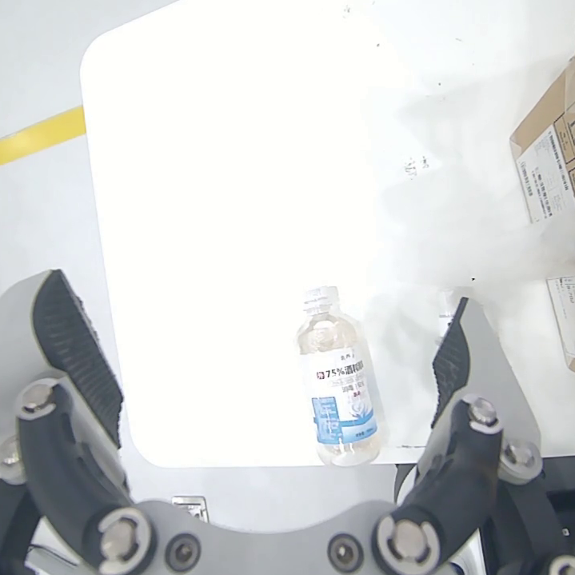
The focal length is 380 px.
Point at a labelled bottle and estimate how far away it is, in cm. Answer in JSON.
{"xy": [337, 377], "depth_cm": 37.0}
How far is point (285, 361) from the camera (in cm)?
44.9
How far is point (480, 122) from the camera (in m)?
0.383
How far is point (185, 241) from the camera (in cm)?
48.5
